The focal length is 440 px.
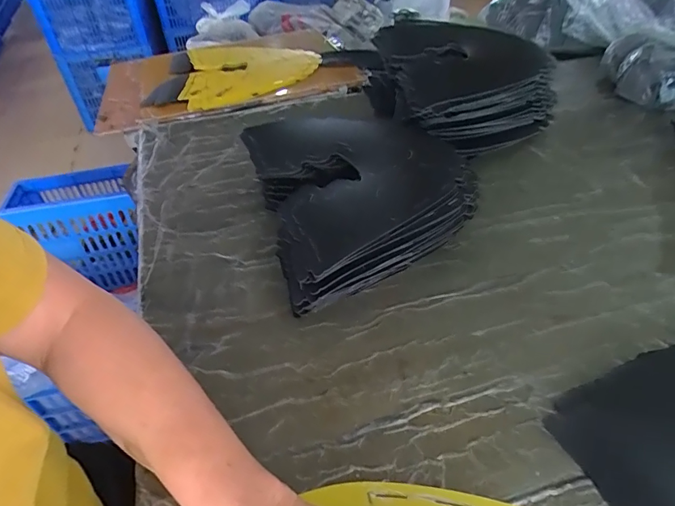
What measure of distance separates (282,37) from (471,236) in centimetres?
90.7

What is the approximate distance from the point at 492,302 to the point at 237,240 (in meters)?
0.28

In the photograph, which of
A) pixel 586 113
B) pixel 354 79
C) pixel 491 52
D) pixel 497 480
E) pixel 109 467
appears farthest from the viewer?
pixel 354 79

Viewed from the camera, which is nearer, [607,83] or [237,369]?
[237,369]

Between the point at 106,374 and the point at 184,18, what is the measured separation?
2.06m

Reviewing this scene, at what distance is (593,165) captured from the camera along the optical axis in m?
0.62

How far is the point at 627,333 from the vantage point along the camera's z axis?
40.1 centimetres

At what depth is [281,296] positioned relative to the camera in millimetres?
436

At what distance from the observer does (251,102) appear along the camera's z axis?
0.73 metres

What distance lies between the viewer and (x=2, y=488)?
241 millimetres

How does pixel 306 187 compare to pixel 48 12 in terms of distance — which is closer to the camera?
pixel 306 187

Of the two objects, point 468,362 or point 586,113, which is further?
point 586,113

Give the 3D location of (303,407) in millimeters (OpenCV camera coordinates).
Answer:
(-27, 122, 351)

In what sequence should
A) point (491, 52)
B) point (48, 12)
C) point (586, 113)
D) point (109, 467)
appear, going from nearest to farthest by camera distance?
1. point (109, 467)
2. point (491, 52)
3. point (586, 113)
4. point (48, 12)

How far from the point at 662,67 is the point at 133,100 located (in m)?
0.83

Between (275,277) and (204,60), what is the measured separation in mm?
585

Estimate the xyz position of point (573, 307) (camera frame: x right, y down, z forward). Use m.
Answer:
(0.224, 0.052, 0.423)

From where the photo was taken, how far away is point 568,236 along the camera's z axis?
49.1 centimetres

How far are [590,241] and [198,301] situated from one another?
41.8cm

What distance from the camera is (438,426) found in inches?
13.40

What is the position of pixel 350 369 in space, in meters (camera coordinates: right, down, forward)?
(0.011, 0.098, 0.374)

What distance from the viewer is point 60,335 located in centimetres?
30.4

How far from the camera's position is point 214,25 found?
1.30 metres
